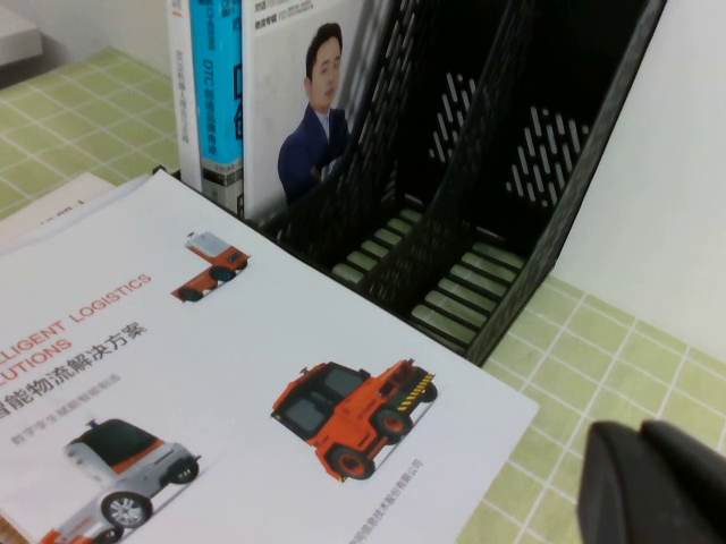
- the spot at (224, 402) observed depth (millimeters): 346
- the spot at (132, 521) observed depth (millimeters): 298
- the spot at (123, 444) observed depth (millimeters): 325
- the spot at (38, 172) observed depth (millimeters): 608
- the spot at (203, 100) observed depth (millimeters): 435
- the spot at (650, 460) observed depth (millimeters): 96
